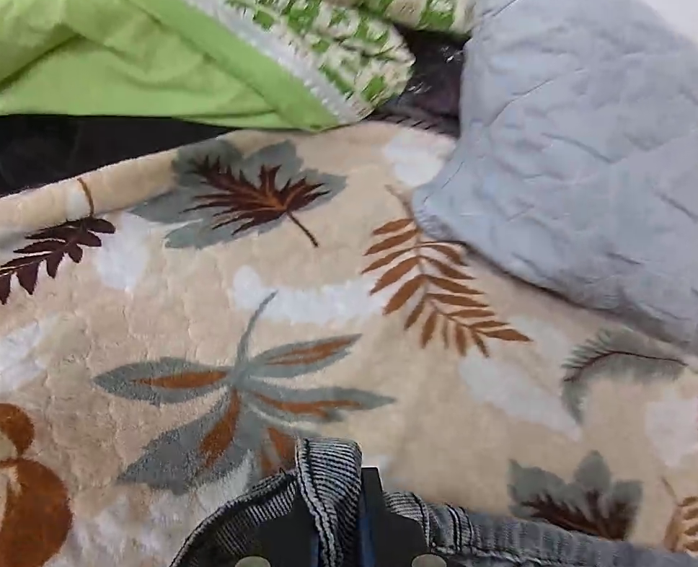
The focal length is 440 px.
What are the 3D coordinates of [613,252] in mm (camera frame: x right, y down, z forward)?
(239, -38, 353)

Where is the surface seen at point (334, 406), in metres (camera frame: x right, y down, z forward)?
(-0.008, 0.074, 0.260)

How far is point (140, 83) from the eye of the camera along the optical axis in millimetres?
309

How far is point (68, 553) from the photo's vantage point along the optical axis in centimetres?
16.0

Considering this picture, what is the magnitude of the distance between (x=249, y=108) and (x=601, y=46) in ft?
1.10

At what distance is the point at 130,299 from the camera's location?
10.58 inches

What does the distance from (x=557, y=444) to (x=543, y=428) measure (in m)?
0.02

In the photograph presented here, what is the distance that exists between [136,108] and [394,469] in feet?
1.10

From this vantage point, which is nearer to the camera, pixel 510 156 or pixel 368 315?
pixel 368 315

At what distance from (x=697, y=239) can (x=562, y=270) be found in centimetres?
18.5

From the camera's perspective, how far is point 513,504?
0.26m

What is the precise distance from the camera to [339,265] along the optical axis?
335 millimetres

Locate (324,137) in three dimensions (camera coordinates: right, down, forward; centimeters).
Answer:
(-2.2, -14.1, 41.1)

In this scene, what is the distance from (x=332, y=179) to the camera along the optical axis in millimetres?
394

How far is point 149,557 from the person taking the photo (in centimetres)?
17.3

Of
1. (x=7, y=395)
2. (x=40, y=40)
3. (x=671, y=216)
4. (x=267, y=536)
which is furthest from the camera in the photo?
(x=671, y=216)

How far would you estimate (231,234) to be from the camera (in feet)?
1.07

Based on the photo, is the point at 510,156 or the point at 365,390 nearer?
the point at 365,390

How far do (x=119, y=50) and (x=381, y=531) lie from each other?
0.37 meters

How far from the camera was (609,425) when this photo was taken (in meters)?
0.33

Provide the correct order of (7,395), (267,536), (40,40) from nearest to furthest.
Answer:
(267,536)
(7,395)
(40,40)

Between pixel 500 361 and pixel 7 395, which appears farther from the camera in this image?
pixel 500 361

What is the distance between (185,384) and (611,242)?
0.36 metres
